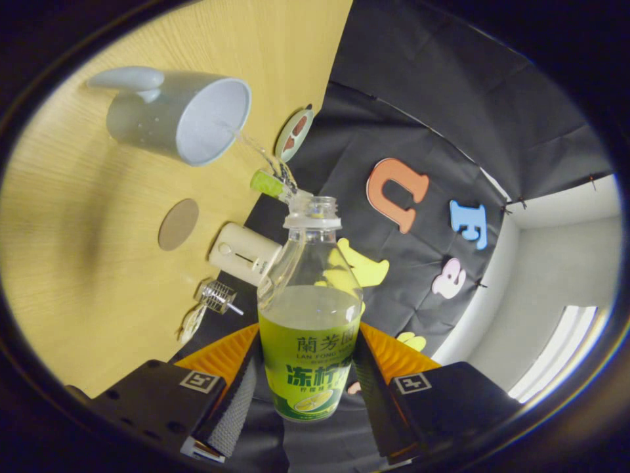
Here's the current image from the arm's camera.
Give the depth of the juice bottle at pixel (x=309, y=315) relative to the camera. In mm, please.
94 millimeters
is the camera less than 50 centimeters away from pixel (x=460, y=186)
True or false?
False
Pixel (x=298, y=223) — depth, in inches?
4.3 inches
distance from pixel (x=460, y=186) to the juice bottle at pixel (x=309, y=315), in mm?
1124 millimeters
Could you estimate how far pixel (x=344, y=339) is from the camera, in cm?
9.8 centimeters
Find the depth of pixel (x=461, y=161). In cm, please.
82.7 centimeters
